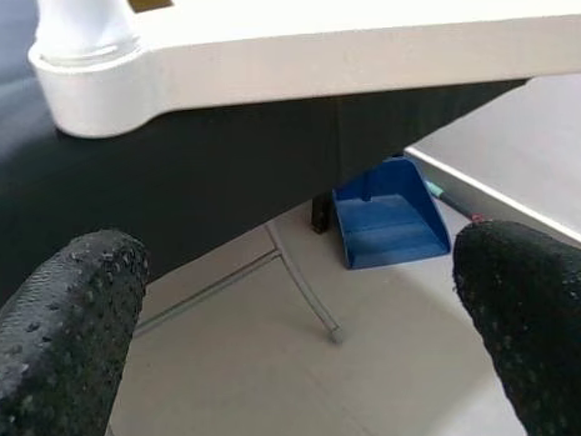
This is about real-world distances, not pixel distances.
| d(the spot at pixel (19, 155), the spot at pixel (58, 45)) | 6.5 cm |
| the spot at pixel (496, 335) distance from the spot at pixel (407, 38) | 20.3 cm |
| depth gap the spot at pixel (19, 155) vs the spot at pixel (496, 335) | 16.8 cm |
